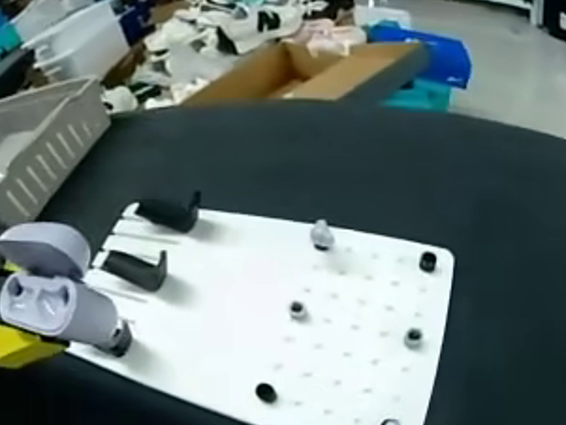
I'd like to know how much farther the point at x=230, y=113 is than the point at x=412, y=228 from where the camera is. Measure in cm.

16.0

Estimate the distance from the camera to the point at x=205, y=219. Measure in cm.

34.2

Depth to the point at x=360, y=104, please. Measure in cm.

43.3

